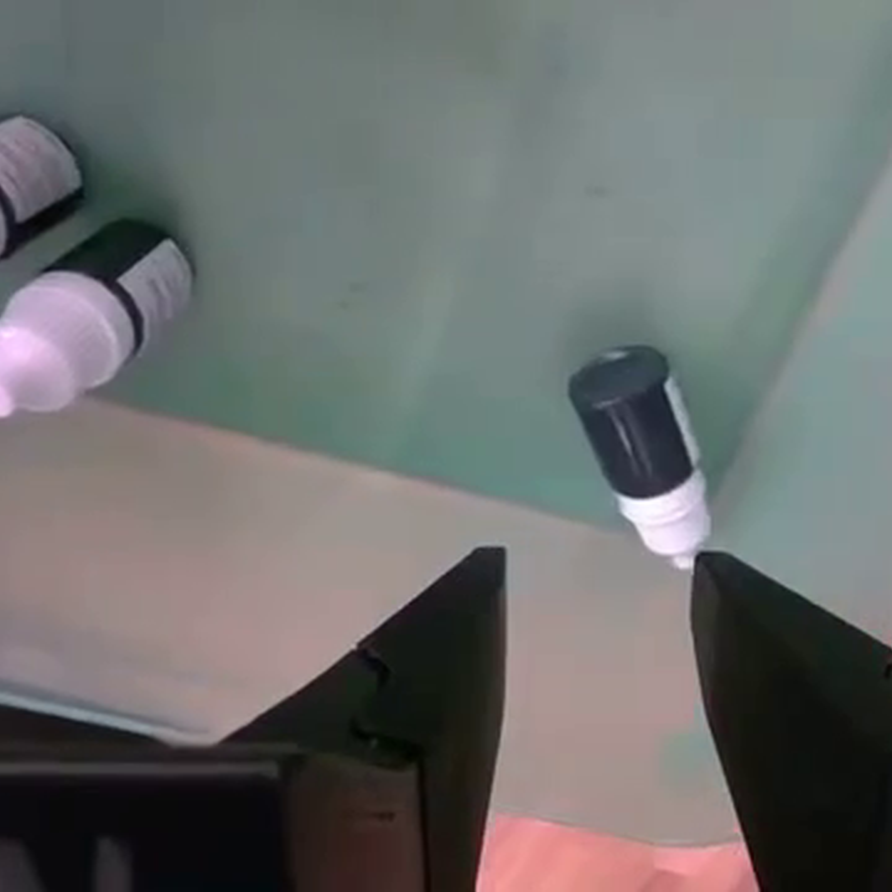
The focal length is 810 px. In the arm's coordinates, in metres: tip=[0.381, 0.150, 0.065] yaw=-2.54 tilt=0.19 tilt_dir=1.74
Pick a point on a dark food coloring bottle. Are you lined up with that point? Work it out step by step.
Dark food coloring bottle: at (625, 397)
Where the gripper would land: (616, 448)
Offset right in the picture ≈ 0.001 m
Offset up in the picture ≈ 0.010 m
Picture right, in the arm's axes = (cos(yaw), sin(yaw)) = (cos(-2.54), sin(-2.54)) = (-0.824, -0.566)
Picture up, in the arm's axes = (-sin(yaw), cos(yaw)) = (0.566, -0.824)
Move = offset right * picture right + offset up * picture up = 0.001 * (-0.824, -0.566) + 0.010 * (0.566, -0.824) = (0.005, -0.009) m
Goal = tip + move = (0.381, 0.150) + (0.005, -0.009) = (0.386, 0.141) m
Distance to move = sqrt(0.005^2 + (-0.009)^2) = 0.010 m
Lined up (within 0.02 m)? 0.010 < 0.02, so yes
